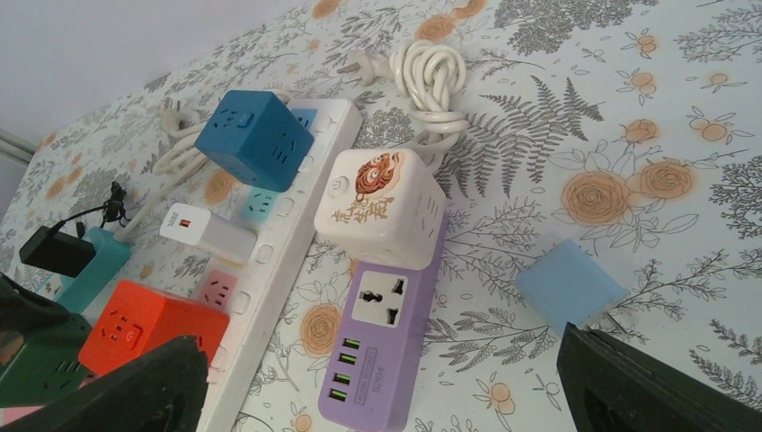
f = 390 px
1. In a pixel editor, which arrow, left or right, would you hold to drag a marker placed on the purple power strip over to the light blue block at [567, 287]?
right
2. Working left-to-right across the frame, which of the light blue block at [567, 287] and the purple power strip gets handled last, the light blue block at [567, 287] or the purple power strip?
the light blue block
